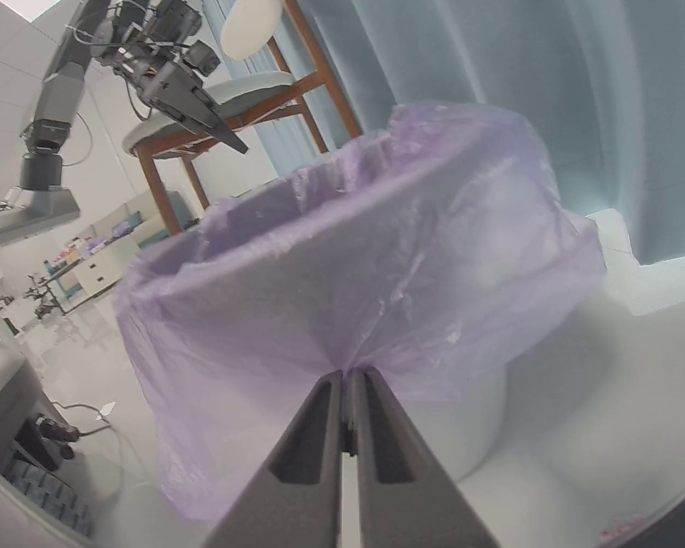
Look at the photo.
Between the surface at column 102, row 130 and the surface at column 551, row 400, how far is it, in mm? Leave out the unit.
4595

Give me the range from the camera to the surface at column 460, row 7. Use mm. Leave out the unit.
241

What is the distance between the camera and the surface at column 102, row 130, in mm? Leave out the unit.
2705

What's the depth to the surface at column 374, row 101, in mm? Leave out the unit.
480

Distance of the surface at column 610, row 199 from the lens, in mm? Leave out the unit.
285

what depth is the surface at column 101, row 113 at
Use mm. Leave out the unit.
2607

